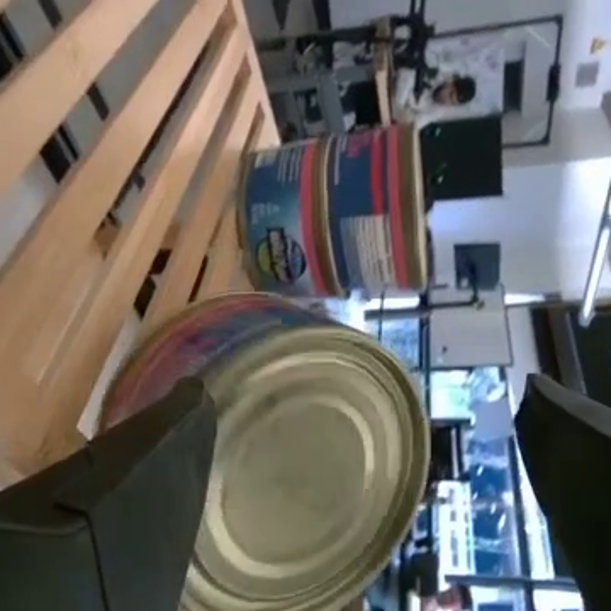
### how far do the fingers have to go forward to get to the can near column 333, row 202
6.0 in

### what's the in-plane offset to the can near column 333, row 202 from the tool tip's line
0.1 in left, 0.7 in up

